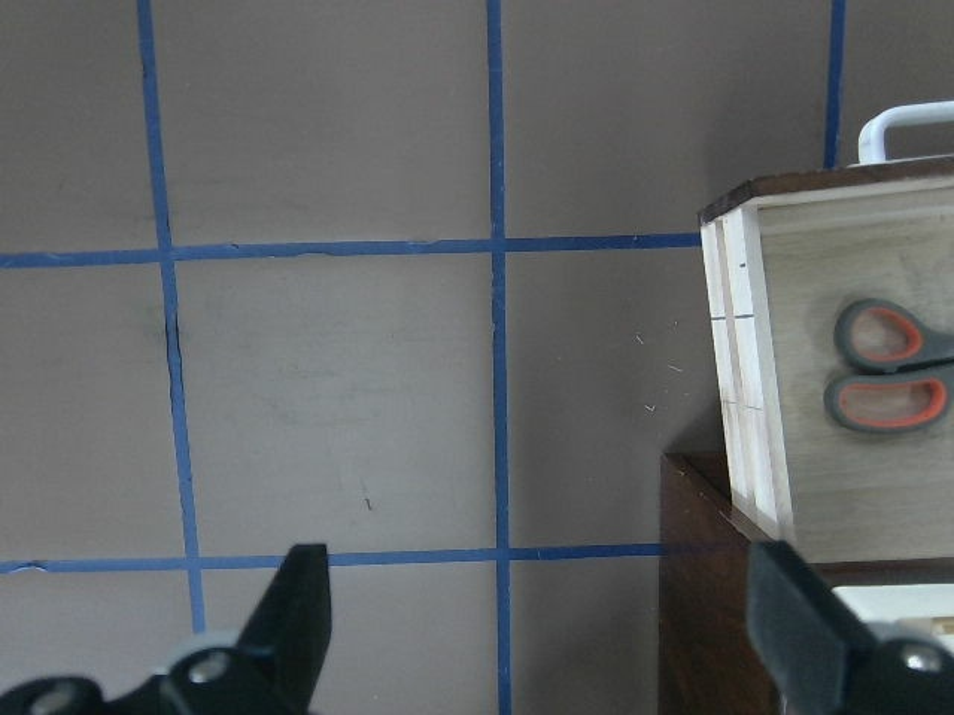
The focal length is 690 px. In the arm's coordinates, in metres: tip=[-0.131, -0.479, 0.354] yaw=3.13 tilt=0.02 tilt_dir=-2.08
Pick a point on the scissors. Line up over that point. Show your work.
Scissors: pixel (902, 395)
Where the gripper would land: (492, 395)
Error right in the picture ≈ 0.232 m
Error up in the picture ≈ 0.015 m
Picture right, in the arm's axes = (cos(yaw), sin(yaw)) = (cos(3.13), sin(3.13)) = (-1.000, 0.012)
Picture up, in the arm's axes = (-sin(yaw), cos(yaw)) = (-0.012, -1.000)
Move = error right * picture right + error up * picture up = 0.232 * (-1.000, 0.012) + 0.015 * (-0.012, -1.000) = (-0.232, -0.012) m
Target = tip + move = (-0.131, -0.479) + (-0.232, -0.012) = (-0.363, -0.491) m
Length of the move = sqrt((-0.232)^2 + (-0.012)^2) = 0.232 m
Lined up already (within 0.02 m)? 0.232 >= 0.02, so no
